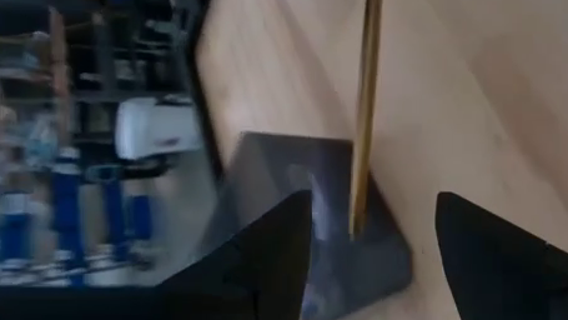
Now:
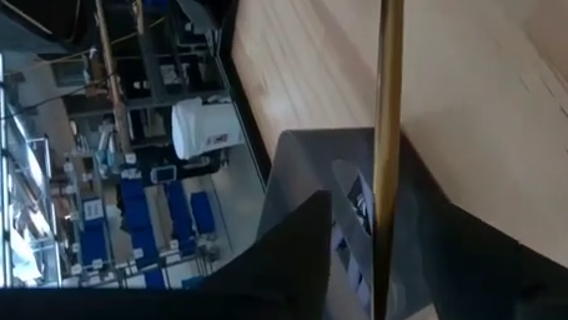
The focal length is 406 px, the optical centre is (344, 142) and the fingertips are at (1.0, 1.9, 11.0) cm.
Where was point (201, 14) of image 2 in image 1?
[189, 6]
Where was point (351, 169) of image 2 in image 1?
[305, 174]
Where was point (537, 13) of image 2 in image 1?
[482, 52]
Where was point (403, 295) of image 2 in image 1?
[343, 296]
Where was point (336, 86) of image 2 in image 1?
[297, 97]
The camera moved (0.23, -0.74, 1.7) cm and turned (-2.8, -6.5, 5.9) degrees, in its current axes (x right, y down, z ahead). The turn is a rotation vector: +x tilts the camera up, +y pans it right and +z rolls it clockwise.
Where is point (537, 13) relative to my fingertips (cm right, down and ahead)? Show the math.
Match in image 1: (482, 52)
Lens distortion: small, but the point shifts too little to triangulate reliably
Depth by eye ≈ 19.0 cm
Right of the camera = (x - centre x) × depth / focal length = (537 - 344) × 19.0 / 406 = 9.0 cm
Down from the camera = (y - centre y) × depth / focal length = (13 - 142) × 19.0 / 406 = -6.0 cm
From the fingertips = (right, down, depth) - fingertips = (9.0, -6.0, 19.0) - (1.0, 1.9, 11.0) = (8.0, -7.9, 8.0) cm
Would closing now pinch that exact spot? no
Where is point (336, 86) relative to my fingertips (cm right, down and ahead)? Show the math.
Match in image 1: (297, 97)
Lens distortion: small
Corrected for the turn = (297, 97) rotated by (2.8, 6.5, -5.9) degrees = (338, 80)
Disparity in y = 80 - 86 = -6 px, too small to triangulate
Depth by eye ≈ 36.8 cm
Right of the camera = (x - centre x) × depth / focal length = (336 - 344) × 36.8 / 406 = -0.7 cm
Down from the camera = (y - centre y) × depth / focal length = (86 - 142) × 36.8 / 406 = -5.1 cm
From the fingertips = (right, down, depth) - fingertips = (-0.7, -5.1, 36.8) - (1.0, 1.9, 11.0) = (-1.7, -7.0, 25.8) cm
Would closing now pinch that exact spot? no
